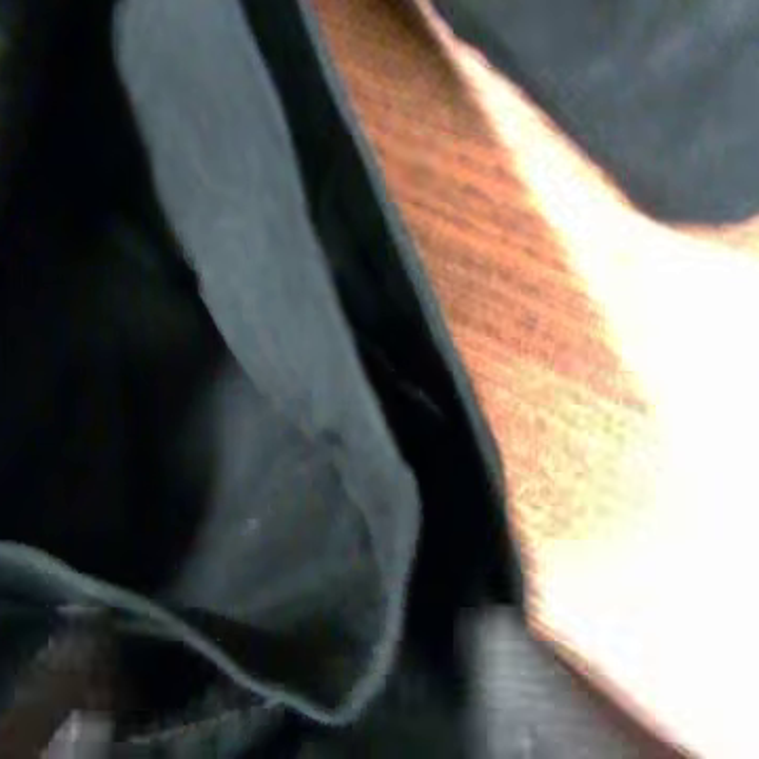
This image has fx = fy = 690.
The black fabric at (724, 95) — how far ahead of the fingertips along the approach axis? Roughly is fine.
~5 centimeters

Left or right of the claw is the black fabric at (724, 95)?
right

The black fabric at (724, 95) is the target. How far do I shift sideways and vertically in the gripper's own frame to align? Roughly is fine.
7 centimeters to the right / 7 centimeters up

